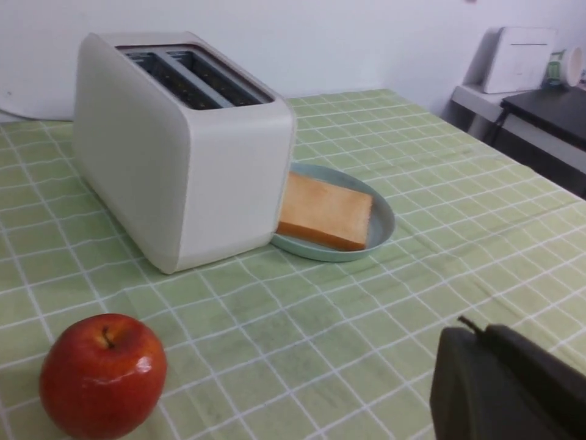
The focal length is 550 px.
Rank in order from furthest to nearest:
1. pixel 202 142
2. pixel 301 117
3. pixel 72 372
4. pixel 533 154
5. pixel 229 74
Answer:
pixel 533 154 → pixel 301 117 → pixel 229 74 → pixel 202 142 → pixel 72 372

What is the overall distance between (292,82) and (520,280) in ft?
1.683

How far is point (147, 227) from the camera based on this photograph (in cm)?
49.3

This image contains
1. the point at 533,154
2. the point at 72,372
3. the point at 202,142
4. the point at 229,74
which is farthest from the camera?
the point at 533,154

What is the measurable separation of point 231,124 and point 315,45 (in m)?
0.559

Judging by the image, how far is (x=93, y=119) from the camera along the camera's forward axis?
1.786 feet

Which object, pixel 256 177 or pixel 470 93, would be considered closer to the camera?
pixel 256 177

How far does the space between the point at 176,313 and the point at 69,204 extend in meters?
0.193

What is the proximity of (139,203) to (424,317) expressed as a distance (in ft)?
0.970

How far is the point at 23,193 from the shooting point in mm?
569

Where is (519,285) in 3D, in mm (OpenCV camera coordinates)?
(254, 74, 636)

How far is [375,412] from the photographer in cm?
43.9

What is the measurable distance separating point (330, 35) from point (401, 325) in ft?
1.948

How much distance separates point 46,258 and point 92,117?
148 millimetres

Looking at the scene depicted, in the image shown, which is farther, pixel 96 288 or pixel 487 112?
pixel 487 112

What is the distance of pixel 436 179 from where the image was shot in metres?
0.821

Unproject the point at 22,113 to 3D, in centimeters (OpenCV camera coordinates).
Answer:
(-35.2, -13.8, 70.4)

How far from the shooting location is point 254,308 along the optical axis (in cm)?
50.4

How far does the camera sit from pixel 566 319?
0.602m

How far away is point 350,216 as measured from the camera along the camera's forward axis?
0.623 meters

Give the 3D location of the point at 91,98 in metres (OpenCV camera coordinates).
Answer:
(-0.202, -0.122, 0.545)

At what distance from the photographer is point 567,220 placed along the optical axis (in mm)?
800

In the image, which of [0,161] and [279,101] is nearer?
[279,101]
